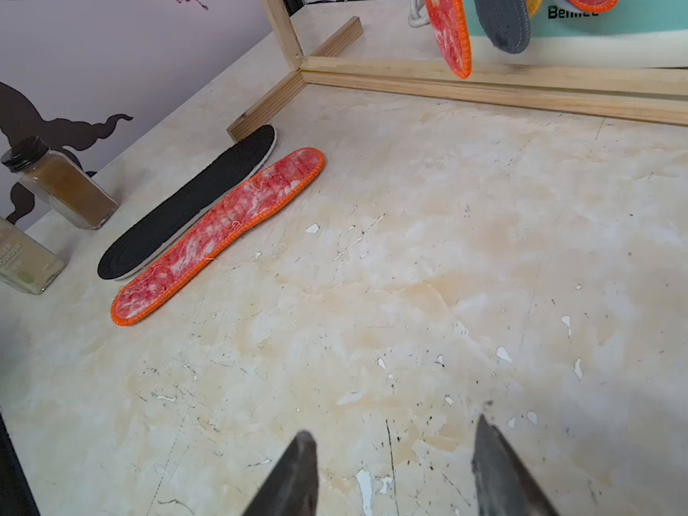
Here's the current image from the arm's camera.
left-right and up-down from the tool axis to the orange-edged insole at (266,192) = Left: 5.4 inches, down: 2.2 inches.
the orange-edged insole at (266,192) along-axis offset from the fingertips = 12.2 inches.
